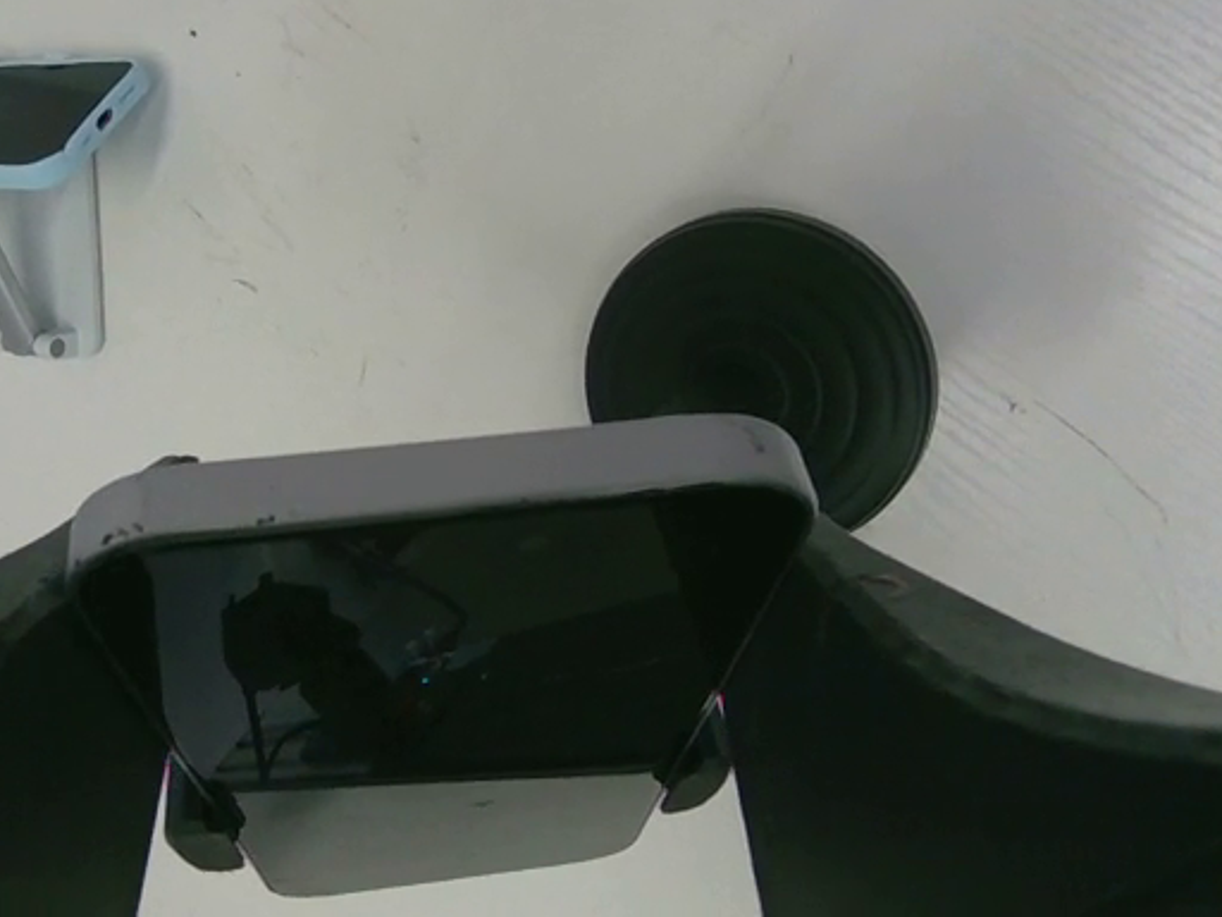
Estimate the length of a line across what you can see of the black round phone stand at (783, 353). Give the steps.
Physical span ≈ 10.9 cm
Endpoints: (615, 281), (933, 417)
Span in the image = √((933 − 615)² + (417 − 281)²) = 346 px
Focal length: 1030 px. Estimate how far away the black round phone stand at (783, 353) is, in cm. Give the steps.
Depth = focal length × physical span ÷ span in the image = 1030 × 10.9 ÷ 346 = 32.4 cm
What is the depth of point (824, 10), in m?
0.311
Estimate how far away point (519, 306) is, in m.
0.379
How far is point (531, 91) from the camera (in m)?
0.362
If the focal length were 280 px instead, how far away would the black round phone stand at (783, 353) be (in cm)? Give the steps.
Depth = focal length × physical span ÷ span in the image = 280 × 10.9 ÷ 346 = 8.8 cm
